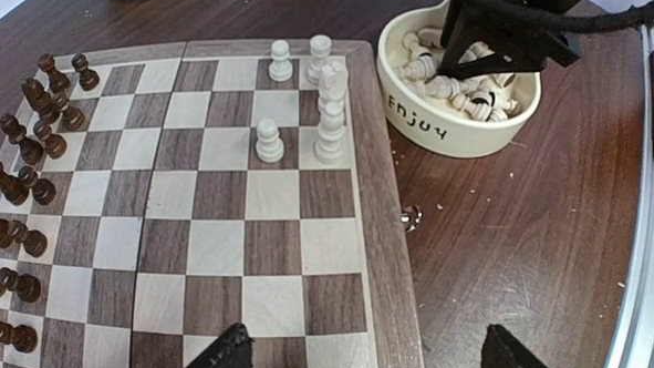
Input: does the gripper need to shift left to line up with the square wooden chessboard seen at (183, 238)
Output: yes
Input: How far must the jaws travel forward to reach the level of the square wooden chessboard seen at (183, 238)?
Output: 3.1 in
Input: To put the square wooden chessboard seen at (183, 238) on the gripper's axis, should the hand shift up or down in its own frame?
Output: down
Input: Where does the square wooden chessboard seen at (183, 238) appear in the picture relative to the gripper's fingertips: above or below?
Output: above
